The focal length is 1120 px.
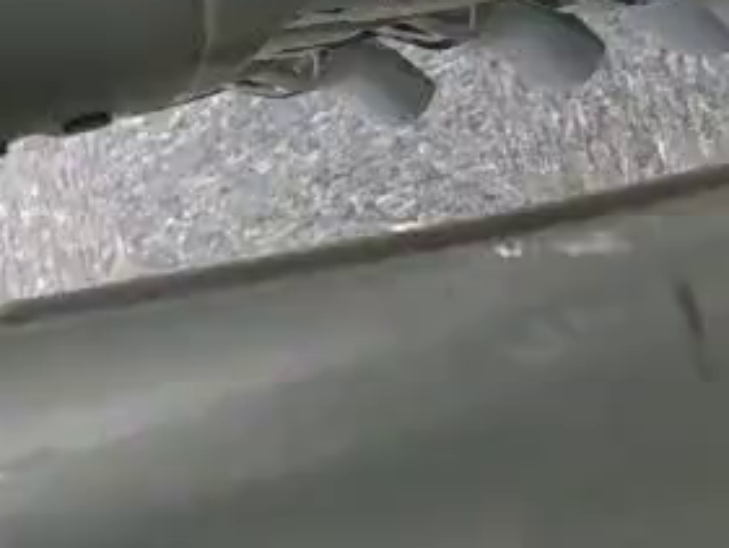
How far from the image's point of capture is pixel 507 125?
77.8cm

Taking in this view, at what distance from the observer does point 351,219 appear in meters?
0.897

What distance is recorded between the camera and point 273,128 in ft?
3.126

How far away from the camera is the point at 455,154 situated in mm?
815
